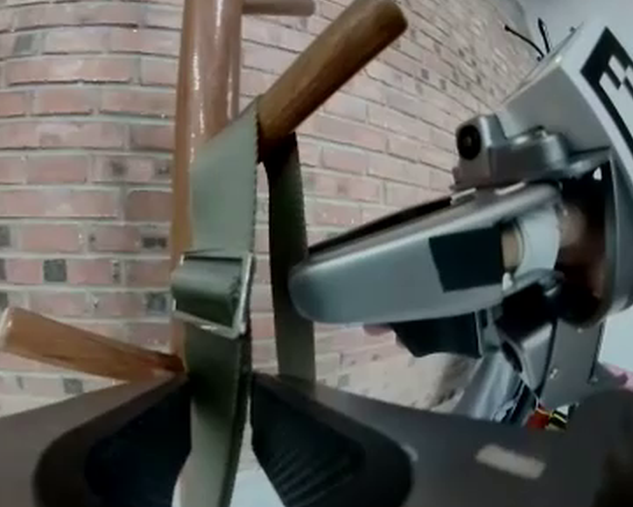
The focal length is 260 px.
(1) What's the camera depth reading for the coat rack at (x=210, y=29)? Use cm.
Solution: 10.5 cm.
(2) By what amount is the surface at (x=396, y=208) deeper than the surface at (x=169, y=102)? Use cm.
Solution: 31.4 cm.
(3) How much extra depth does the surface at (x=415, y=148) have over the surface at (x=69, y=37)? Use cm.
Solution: 45.2 cm.
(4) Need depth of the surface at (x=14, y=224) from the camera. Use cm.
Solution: 24.1 cm.
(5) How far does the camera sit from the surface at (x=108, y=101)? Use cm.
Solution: 30.1 cm.
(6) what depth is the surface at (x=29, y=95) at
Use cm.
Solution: 22.0 cm.
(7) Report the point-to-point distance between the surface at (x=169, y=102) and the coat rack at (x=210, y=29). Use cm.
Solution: 34.4 cm.
